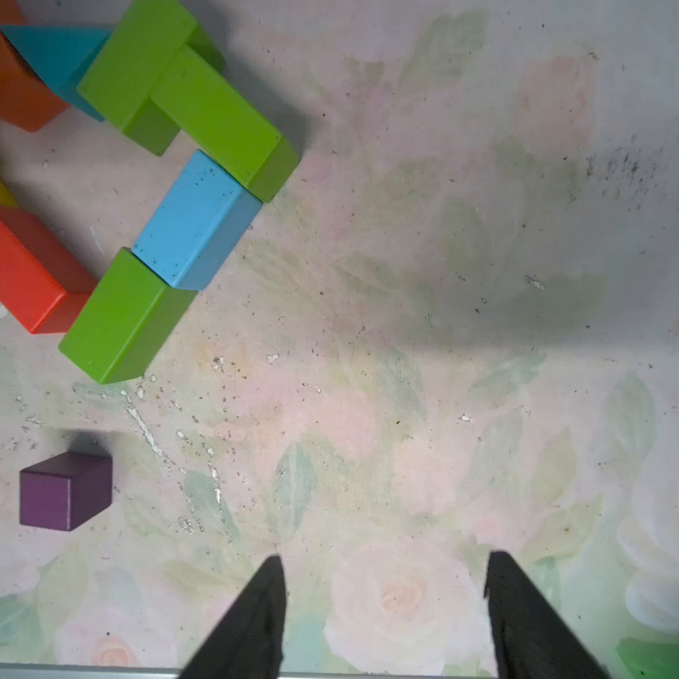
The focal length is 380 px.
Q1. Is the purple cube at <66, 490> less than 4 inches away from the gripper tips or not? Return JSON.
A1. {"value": false}

